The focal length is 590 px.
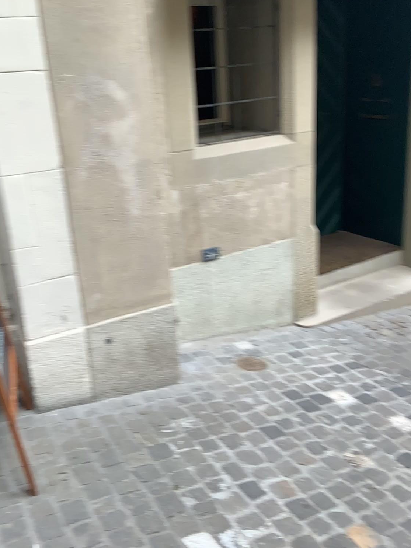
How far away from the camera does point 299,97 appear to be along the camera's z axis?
11.9ft

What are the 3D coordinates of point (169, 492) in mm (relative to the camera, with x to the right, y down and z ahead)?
(-136, 826, 2281)

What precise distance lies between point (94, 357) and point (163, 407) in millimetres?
408

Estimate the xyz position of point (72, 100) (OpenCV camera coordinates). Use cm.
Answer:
(-56, -74, 245)

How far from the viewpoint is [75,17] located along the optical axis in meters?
2.37

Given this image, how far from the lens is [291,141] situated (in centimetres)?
365

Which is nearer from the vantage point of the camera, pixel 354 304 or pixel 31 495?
pixel 31 495

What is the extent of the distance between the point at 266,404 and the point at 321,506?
726 mm

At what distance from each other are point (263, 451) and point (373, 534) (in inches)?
22.2

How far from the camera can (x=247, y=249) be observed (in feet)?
12.2

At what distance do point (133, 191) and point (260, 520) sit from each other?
1.48 metres

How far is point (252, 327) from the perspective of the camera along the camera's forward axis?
3.87 meters

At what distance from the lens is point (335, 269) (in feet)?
15.1

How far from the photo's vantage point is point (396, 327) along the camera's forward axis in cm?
405

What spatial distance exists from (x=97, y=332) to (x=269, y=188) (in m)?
1.51

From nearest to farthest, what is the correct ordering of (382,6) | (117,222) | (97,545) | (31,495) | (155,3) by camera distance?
(97,545), (31,495), (117,222), (155,3), (382,6)

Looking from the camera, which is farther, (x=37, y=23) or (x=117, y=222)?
(x=117, y=222)

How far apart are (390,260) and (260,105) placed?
6.28ft

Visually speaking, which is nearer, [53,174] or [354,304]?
[53,174]

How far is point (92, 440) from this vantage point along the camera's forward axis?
255cm

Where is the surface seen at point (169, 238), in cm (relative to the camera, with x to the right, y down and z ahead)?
(-21, -20, 338)

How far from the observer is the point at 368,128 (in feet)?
15.6

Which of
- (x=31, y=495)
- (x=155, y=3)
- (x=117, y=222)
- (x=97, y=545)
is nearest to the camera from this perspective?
(x=97, y=545)
